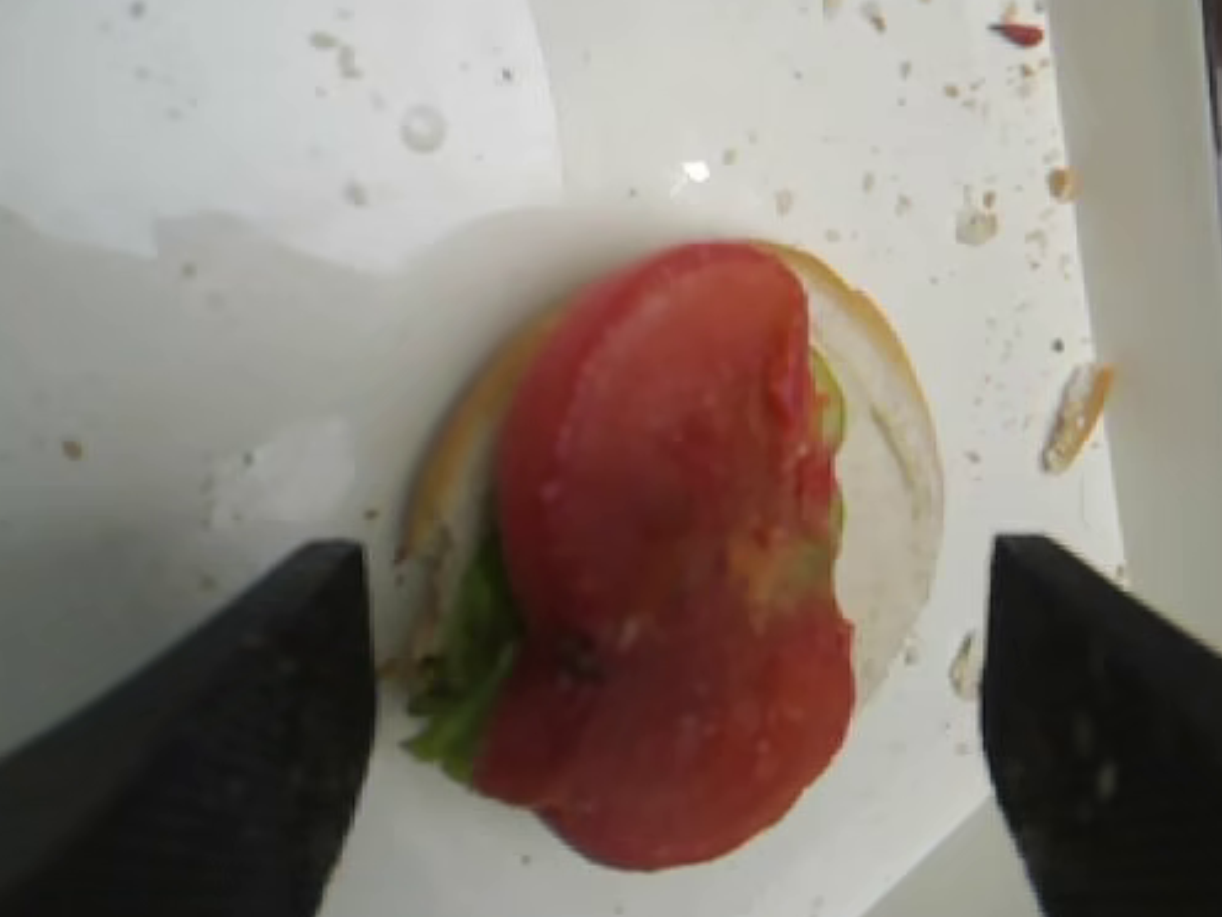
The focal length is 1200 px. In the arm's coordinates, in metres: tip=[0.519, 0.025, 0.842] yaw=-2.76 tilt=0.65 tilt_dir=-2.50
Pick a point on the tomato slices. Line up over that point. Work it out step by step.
Tomato slices: pixel (671, 553)
Where the gripper would land: (558, 552)
Offset right in the picture: about 0.016 m
Offset up in the picture: about -0.004 m
Picture right, in the arm's axes = (cos(yaw), sin(yaw)) = (cos(-2.76), sin(-2.76)) = (-0.928, -0.372)
Picture up, in the arm's axes = (-sin(yaw), cos(yaw)) = (0.372, -0.928)
Move = offset right * picture right + offset up * picture up = 0.016 * (-0.928, -0.372) + (-0.004) * (0.372, -0.928) = (-0.016, -0.002) m
New position = tip + move = (0.519, 0.025) + (-0.016, -0.002) = (0.503, 0.023) m
Length of the move = sqrt((-0.016)^2 + (-0.002)^2) = 0.016 m
Lined up before moving (within 0.02 m)? 0.016 < 0.02, so yes
